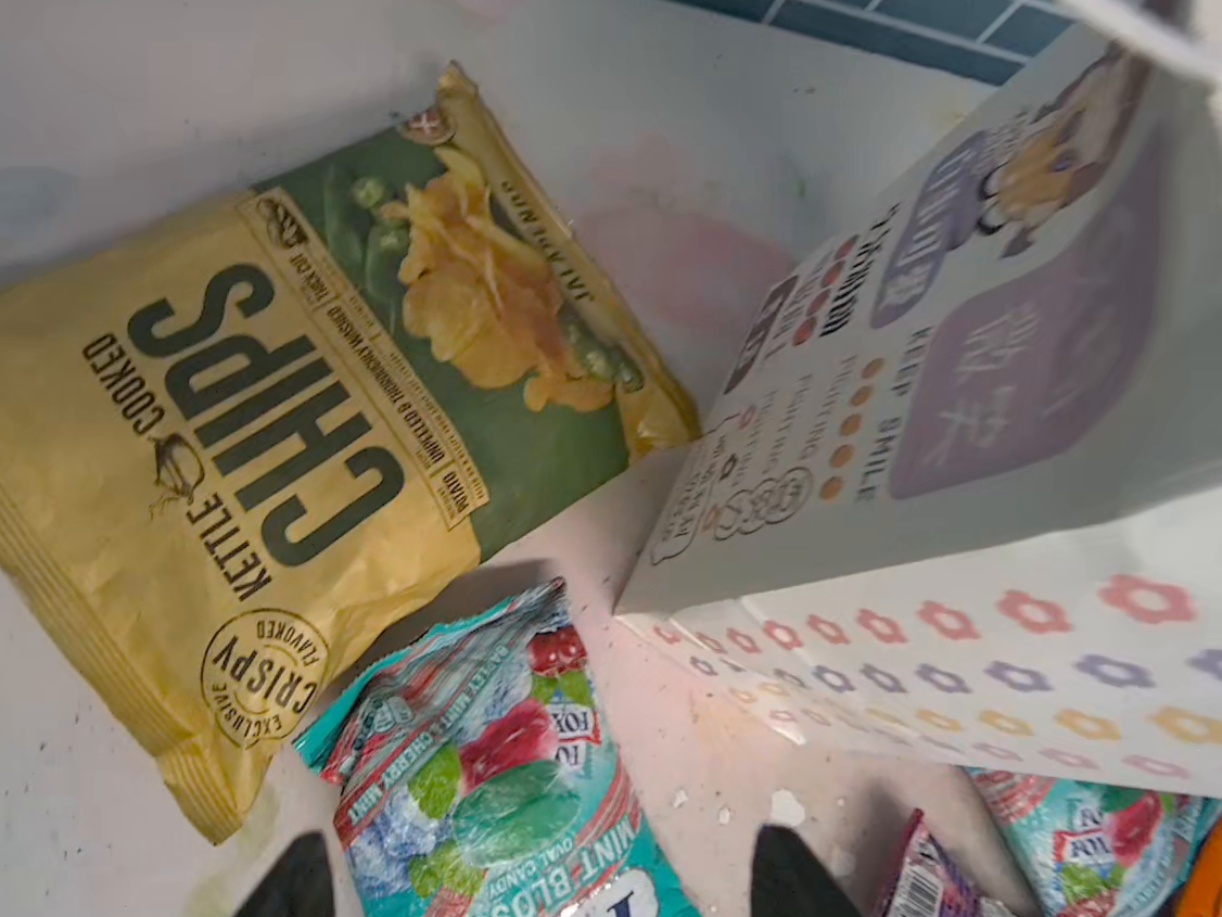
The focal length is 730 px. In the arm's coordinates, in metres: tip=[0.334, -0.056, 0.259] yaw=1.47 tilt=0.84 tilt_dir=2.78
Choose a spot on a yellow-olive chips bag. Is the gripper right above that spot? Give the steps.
Yellow-olive chips bag: at (243, 427)
Where the gripper would land: (382, 759)
Gap right in the picture ~ -0.063 m
Gap up in the picture ~ 0.113 m
Picture right, in the arm's axes = (cos(yaw), sin(yaw)) = (cos(1.47), sin(1.47)) = (0.101, 0.995)
Picture up, in the arm's axes = (-sin(yaw), cos(yaw)) = (-0.995, 0.101)
Move = gap right * picture right + gap up * picture up = -0.063 * (0.101, 0.995) + 0.113 * (-0.995, 0.101) = (-0.119, -0.051) m
New position = tip + move = (0.334, -0.056) + (-0.119, -0.051) = (0.215, -0.107) m
Distance to move = sqrt((-0.119)**2 + (-0.051)**2) = 0.129 m
Lined up (within 0.02 m)? 0.129 >= 0.02, so no
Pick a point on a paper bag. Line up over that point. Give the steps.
Paper bag: at (1141, 491)
Where the gripper would land: (382, 759)
Gap right in the picture ~ 0.104 m
Gap up in the picture ~ 0.049 m
Picture right, in the arm's axes = (cos(yaw), sin(yaw)) = (cos(1.47), sin(1.47)) = (0.101, 0.995)
Picture up, in the arm's axes = (-sin(yaw), cos(yaw)) = (-0.995, 0.101)
Move = gap right * picture right + gap up * picture up = 0.104 * (0.101, 0.995) + 0.049 * (-0.995, 0.101) = (-0.038, 0.108) m
New position = tip + move = (0.334, -0.056) + (-0.038, 0.108) = (0.296, 0.052) m
Distance to move = sqrt((-0.038)**2 + 0.108**2) = 0.114 m
Lined up to begin with (within 0.02 m)? 0.114 >= 0.02, so no
